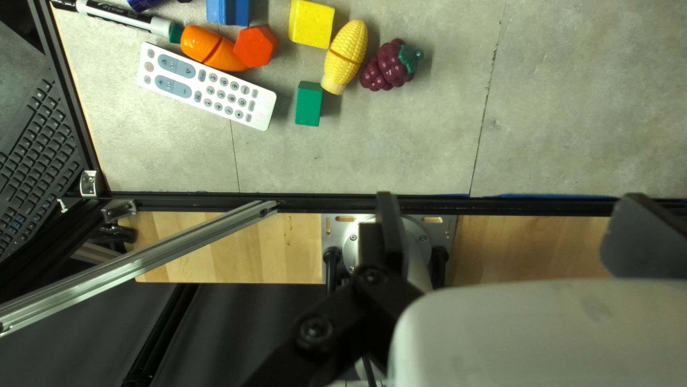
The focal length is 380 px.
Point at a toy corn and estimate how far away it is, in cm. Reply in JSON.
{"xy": [344, 58], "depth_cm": 39.2}
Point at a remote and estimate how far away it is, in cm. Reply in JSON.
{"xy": [173, 75], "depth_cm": 41.7}
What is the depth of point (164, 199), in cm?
50.3
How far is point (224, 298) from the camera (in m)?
1.140
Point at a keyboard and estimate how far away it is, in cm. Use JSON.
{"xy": [39, 153], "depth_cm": 48.1}
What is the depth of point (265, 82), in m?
0.441
